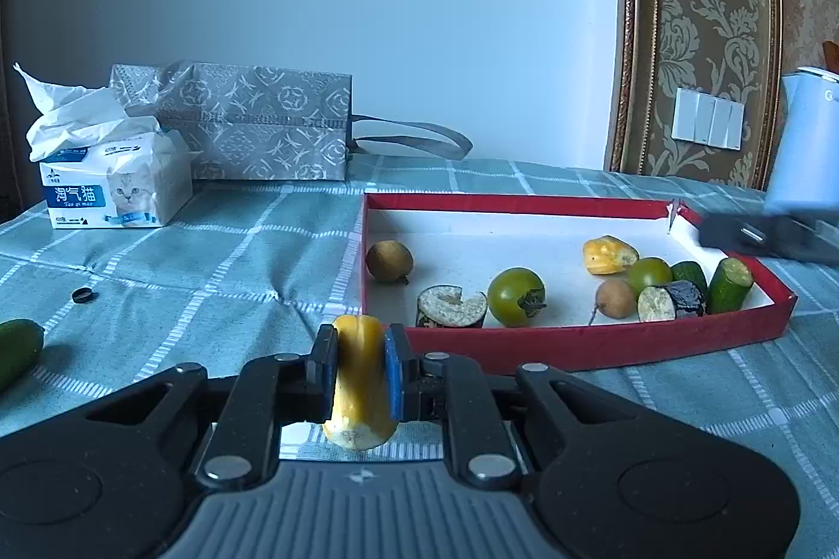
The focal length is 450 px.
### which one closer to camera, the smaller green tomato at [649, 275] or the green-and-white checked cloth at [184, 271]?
the smaller green tomato

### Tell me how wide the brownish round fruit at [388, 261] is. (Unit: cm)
3.2 cm

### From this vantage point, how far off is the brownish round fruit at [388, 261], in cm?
28.8 cm

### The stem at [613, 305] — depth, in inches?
9.8 in

